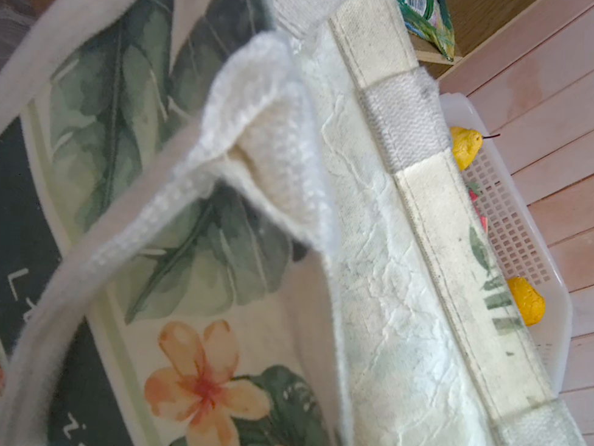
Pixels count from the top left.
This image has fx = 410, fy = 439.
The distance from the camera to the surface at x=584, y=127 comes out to 53.7 cm.
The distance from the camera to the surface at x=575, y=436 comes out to 13.4 cm.
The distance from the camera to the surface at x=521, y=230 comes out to 57.8 cm.
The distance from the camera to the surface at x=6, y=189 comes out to 16.4 cm.
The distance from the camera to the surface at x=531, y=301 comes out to 55.4 cm.
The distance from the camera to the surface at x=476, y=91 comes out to 63.1 cm.
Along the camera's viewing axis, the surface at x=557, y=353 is 49.5 cm out.
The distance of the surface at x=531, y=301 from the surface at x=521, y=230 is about 10.0 cm.
